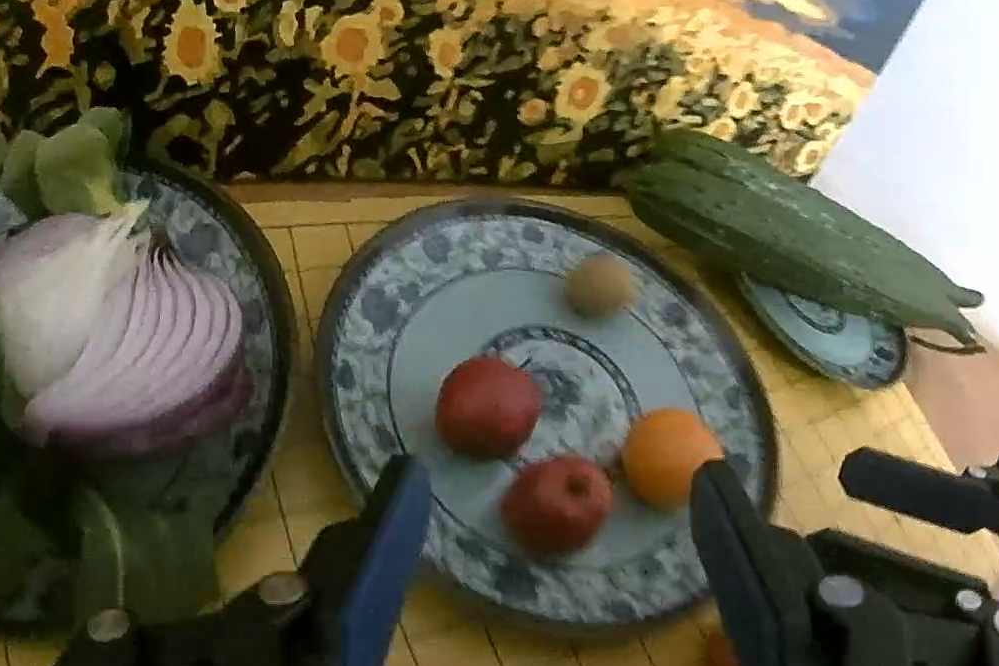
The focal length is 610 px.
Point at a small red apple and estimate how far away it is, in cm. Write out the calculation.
Pixel: (556, 504)
Edges: (524, 547), (588, 460)
Size in pixels = √((588 - 524)² + (547 - 460)²) = 108 px
Physical size ≈ 3.2 cm
Depth = focal length · physical size / size in pixels = 610 · 3.2 / 108 = 18.1 cm
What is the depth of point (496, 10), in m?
0.225
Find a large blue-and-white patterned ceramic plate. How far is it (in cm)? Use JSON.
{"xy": [461, 278], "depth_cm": 23.6}
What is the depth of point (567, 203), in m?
0.306
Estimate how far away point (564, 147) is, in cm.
29.7
